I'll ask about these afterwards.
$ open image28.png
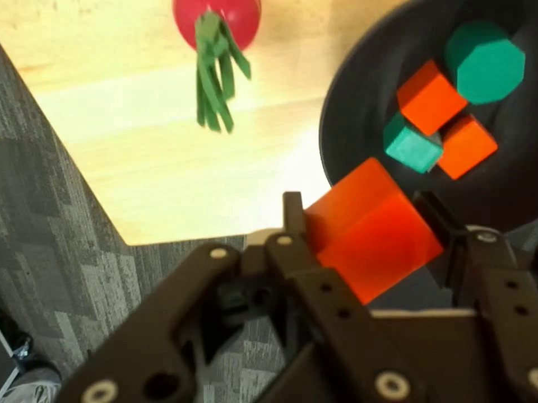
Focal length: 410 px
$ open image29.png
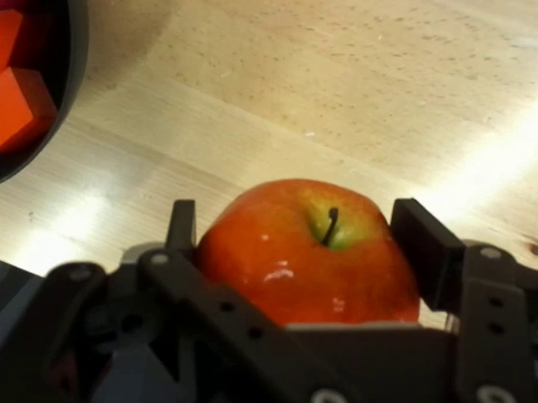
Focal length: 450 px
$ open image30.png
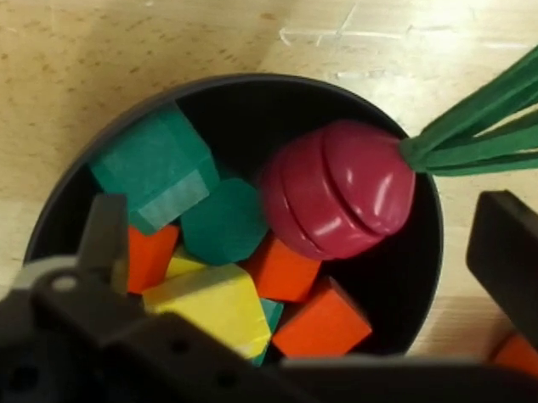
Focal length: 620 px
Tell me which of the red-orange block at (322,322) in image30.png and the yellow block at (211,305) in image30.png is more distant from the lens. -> The farther one is the red-orange block.
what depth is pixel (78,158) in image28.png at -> Somewhere near 372 millimeters.
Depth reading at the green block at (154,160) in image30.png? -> Estimated at 208 millimeters.
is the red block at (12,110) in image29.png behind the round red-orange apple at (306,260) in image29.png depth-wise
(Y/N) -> Y
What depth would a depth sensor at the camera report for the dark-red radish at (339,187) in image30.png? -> 225 millimeters, roughly.
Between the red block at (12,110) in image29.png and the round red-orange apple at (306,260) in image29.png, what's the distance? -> That's roughly 164 millimeters.
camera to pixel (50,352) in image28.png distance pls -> Pixel (50,352) in image28.png sits about 2417 millimeters away.
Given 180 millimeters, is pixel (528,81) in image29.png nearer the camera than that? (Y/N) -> N
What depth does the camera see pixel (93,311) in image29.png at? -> Pixel (93,311) in image29.png sits about 100 millimeters away.
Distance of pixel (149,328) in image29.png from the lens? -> Maybe 114 millimeters.
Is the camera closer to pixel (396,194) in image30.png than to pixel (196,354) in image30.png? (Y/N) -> N
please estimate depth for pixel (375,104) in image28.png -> Somewhere near 292 millimeters.
